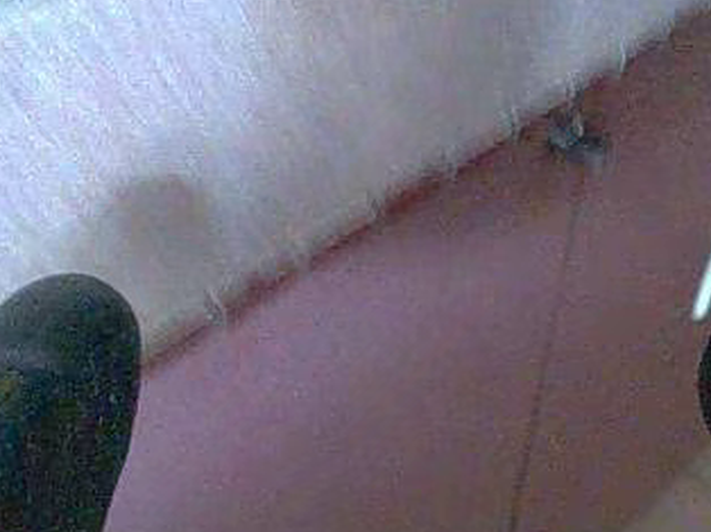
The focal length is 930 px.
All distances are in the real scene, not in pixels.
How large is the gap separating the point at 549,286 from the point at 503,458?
13.1 cm

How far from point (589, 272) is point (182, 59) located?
34.1 cm

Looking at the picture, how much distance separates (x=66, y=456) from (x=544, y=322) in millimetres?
372

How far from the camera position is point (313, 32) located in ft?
0.479

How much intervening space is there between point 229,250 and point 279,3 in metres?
0.044

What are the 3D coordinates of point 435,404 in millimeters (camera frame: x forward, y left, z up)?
(393, -34, -59)

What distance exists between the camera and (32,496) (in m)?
0.072

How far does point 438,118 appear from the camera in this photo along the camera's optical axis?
183 millimetres

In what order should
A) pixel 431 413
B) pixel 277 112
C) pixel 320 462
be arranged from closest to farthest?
pixel 277 112, pixel 320 462, pixel 431 413

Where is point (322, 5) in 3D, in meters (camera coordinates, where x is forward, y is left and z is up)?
(0.145, 0.005, 0.041)

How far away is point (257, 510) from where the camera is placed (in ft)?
1.077

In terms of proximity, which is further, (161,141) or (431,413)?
(431,413)

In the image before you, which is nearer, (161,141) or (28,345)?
(28,345)

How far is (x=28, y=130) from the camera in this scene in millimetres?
120

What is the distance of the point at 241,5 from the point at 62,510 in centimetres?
8.2

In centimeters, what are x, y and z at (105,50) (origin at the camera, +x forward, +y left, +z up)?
(12.2, 3.4, 2.9)

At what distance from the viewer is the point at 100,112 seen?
0.127m

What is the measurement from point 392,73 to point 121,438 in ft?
0.299

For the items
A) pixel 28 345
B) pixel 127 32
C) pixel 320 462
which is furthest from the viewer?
pixel 320 462

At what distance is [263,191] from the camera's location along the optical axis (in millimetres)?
158

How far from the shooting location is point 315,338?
29.2 centimetres

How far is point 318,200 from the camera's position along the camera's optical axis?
0.170 metres

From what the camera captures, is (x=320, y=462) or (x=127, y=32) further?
(x=320, y=462)
